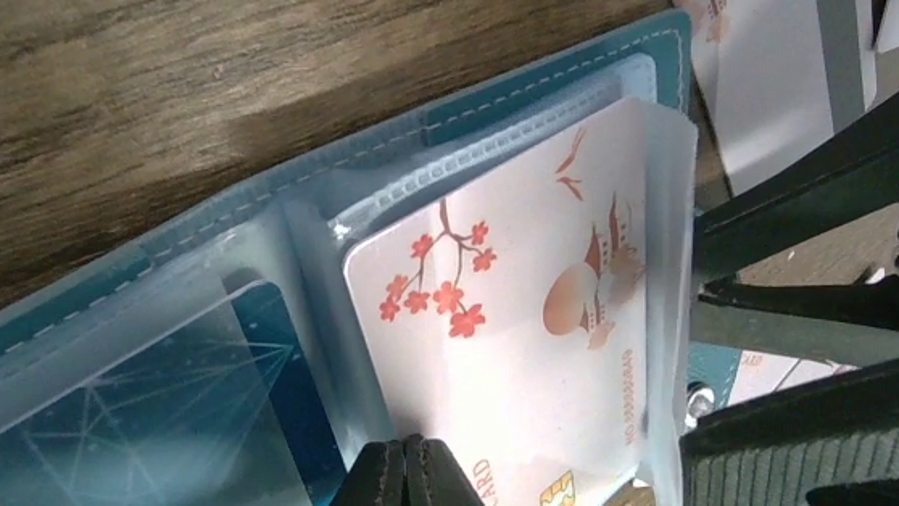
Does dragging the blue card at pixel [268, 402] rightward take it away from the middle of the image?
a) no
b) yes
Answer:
a)
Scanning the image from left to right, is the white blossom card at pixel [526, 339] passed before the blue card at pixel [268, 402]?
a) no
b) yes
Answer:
a)
